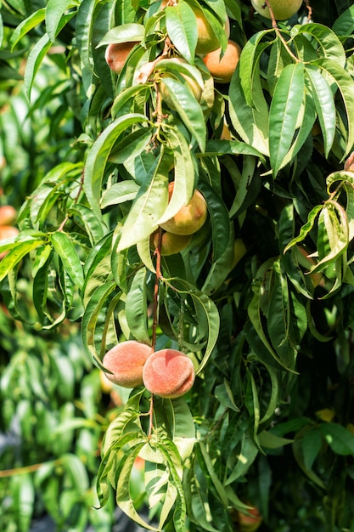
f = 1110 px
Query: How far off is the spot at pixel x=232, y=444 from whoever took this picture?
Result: Along the camera's viewing axis, the spot at pixel x=232, y=444 is 178 cm out.
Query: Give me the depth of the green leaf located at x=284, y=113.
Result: Relative to the camera, the green leaf located at x=284, y=113 sits at a depth of 141 cm.
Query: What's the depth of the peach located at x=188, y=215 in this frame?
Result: The camera sees the peach located at x=188, y=215 at a depth of 141 cm.
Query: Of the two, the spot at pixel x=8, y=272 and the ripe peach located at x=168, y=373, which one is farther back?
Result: Of the spot at pixel x=8, y=272 and the ripe peach located at x=168, y=373, the camera is farther from the spot at pixel x=8, y=272.
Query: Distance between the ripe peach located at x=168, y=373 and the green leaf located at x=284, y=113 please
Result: Between the ripe peach located at x=168, y=373 and the green leaf located at x=284, y=113, the distance is 36 cm.
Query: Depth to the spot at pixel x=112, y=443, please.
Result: In camera coordinates, the spot at pixel x=112, y=443 has a depth of 146 cm.
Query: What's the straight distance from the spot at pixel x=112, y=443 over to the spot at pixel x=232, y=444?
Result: Going straight from the spot at pixel x=112, y=443 to the spot at pixel x=232, y=444 covers 36 cm.
